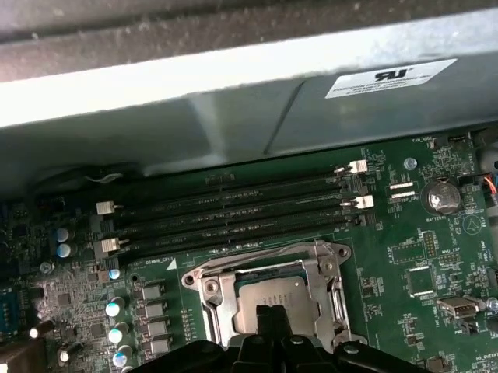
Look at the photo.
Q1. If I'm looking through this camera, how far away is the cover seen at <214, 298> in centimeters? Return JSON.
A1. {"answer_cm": 17.8}

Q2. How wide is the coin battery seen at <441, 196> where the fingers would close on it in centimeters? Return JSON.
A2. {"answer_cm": 2.2}

